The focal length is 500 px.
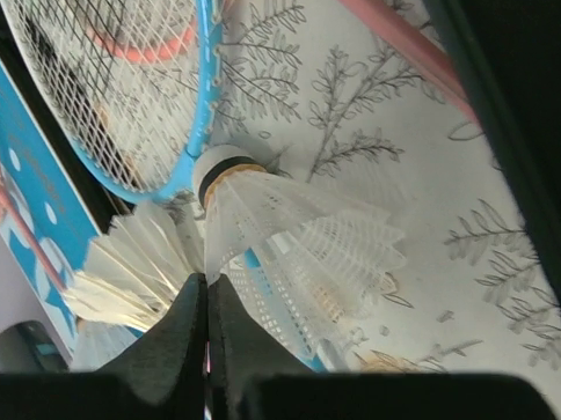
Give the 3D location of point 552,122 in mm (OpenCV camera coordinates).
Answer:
(35, -12, 71)

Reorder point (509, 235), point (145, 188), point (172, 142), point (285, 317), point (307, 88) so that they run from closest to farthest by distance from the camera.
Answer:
point (509, 235) < point (307, 88) < point (285, 317) < point (172, 142) < point (145, 188)

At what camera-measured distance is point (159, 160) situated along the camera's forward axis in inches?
9.60

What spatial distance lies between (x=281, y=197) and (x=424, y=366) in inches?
2.82

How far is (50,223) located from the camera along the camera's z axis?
1.213 ft

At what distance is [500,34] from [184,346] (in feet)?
0.225

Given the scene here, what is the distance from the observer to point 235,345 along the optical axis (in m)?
0.090

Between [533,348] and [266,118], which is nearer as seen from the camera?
[533,348]

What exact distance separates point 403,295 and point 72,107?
0.226 metres

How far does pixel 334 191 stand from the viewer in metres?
0.170

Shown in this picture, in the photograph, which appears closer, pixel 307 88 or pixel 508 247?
pixel 508 247

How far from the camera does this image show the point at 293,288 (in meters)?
0.190

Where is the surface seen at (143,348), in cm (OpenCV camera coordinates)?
(-2.5, 2.5, 8.7)

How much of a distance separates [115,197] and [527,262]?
0.718ft

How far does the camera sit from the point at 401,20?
0.425 feet

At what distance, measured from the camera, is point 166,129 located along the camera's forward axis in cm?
22.9

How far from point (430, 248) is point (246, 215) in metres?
0.059

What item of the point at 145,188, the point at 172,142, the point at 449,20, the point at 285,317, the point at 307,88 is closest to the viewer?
the point at 449,20

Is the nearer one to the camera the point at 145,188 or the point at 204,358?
the point at 204,358

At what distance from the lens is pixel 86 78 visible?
267 mm

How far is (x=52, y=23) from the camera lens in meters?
0.274

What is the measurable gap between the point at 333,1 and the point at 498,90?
8.8 cm

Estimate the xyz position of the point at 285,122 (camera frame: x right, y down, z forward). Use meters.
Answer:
(0.001, -0.030, 0.177)
